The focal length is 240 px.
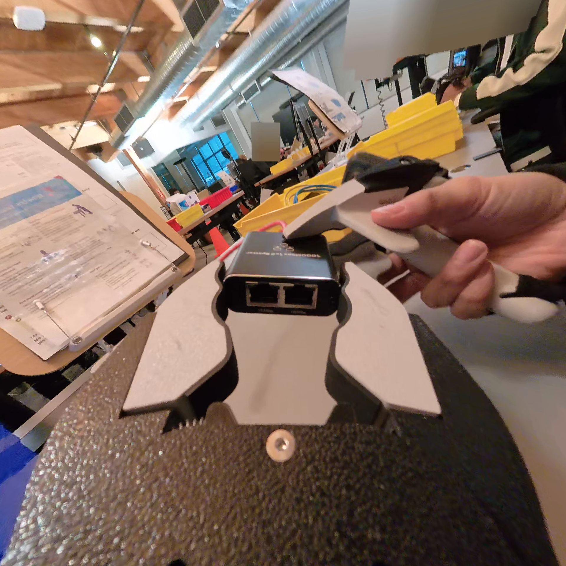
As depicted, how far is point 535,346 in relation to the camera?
17.5 centimetres

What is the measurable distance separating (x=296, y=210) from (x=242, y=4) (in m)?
4.17

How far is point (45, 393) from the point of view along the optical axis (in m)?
1.49

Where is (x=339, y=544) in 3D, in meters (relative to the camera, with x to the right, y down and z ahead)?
(0.009, 0.041, 0.038)

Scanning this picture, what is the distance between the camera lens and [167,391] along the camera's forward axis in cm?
6.3

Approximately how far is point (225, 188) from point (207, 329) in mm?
2541

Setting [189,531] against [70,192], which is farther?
[70,192]

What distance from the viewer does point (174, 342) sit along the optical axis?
7.7cm

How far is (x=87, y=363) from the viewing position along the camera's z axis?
71.52 inches

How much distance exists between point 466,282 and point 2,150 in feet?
2.51

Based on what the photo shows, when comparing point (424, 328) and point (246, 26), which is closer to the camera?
point (424, 328)

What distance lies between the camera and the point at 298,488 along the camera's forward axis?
4.3 centimetres

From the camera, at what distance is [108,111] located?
4.93 meters

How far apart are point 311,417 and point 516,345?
17.1 cm

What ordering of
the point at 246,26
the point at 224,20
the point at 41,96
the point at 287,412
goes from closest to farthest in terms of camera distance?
the point at 287,412
the point at 224,20
the point at 41,96
the point at 246,26

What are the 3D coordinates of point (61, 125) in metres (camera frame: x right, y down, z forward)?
(-4.360, -3.111, 4.680)

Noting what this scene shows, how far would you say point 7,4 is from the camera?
221.9 cm

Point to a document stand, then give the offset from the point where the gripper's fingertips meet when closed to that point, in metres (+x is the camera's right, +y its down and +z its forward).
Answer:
[76,245], offset (-0.375, -0.058, 0.289)

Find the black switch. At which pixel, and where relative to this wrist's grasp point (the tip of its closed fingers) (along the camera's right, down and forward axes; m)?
(281, 275), offset (0.000, 0.007, -0.033)
